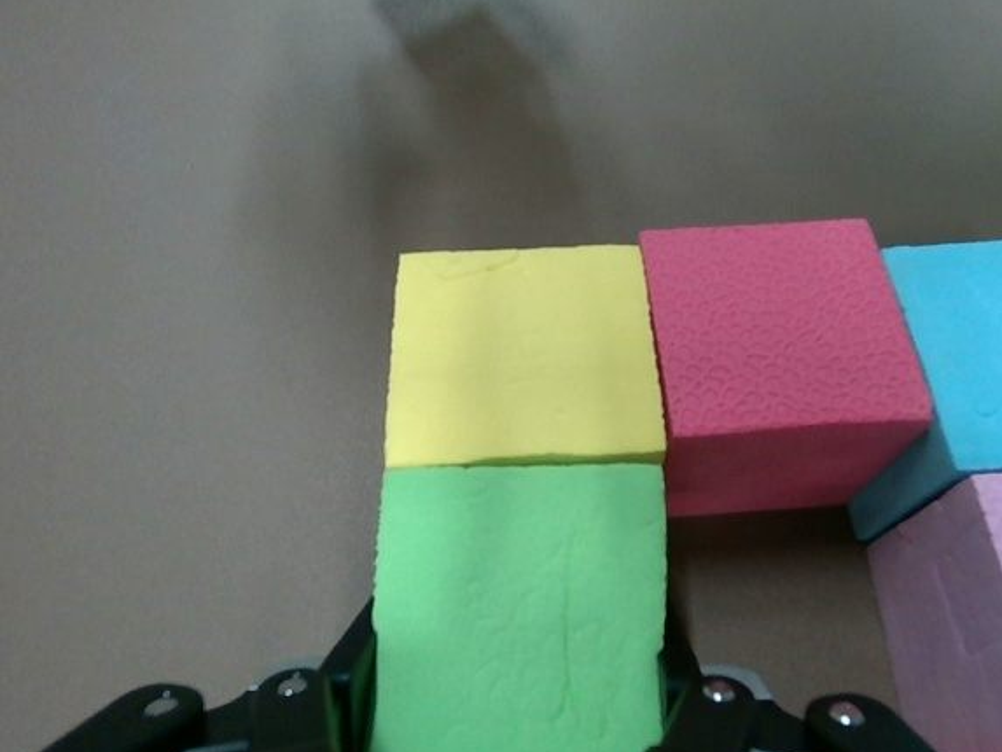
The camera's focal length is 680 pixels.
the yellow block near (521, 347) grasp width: 6.1 cm.
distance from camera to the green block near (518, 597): 13.5 cm.
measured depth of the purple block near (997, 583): 13.7 cm.
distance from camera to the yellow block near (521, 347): 15.8 cm.
